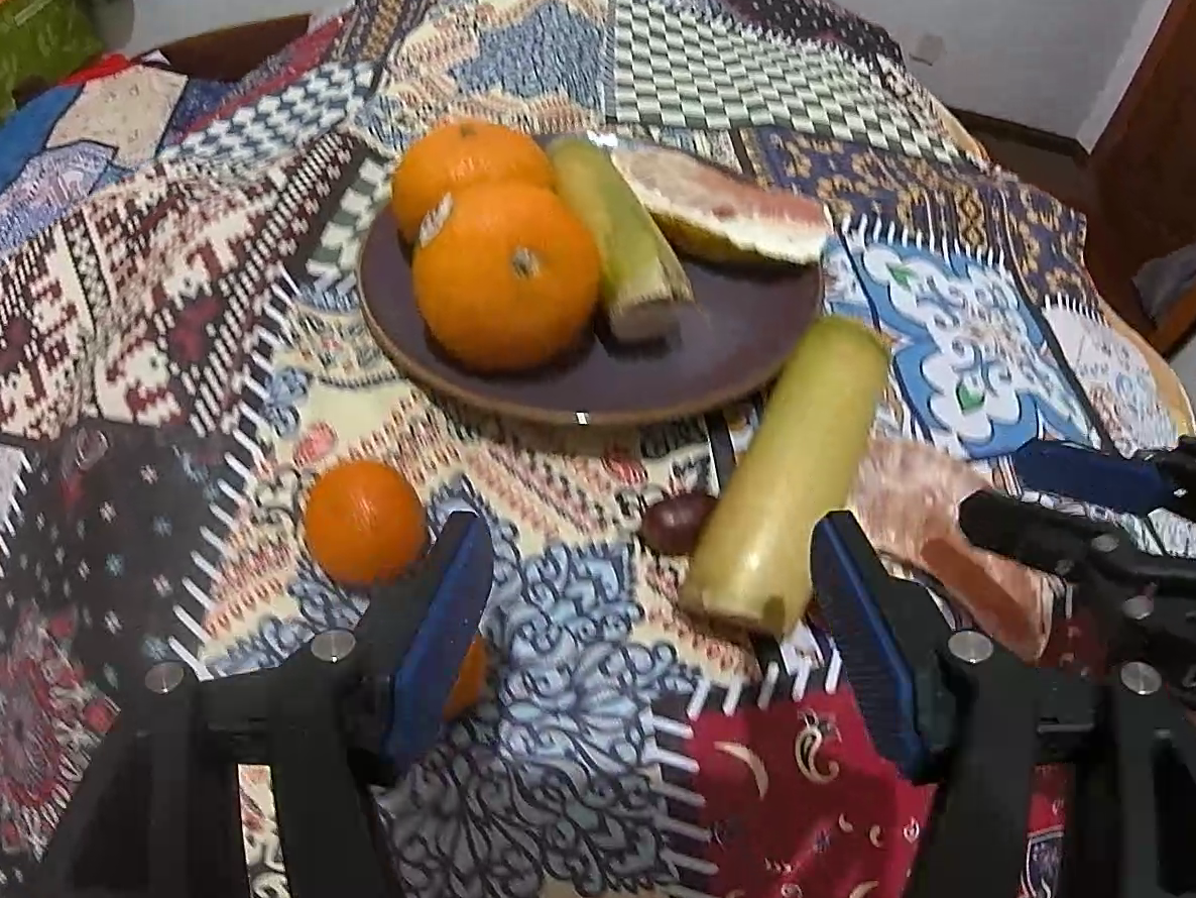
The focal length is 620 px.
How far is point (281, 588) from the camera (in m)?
0.151
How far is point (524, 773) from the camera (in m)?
0.133
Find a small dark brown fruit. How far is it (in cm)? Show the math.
Pixel: (680, 520)
Opposite edges: (657, 553), (688, 492)
Apparent size = √((688 - 657)² + (553 - 492)²) = 68 px
True size ≈ 2.2 cm
Depth = focal length × true size / apparent size = 620 × 2.2 / 68 = 20.1 cm
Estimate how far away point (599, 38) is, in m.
0.419
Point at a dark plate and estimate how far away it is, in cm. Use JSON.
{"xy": [735, 341], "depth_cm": 24.0}
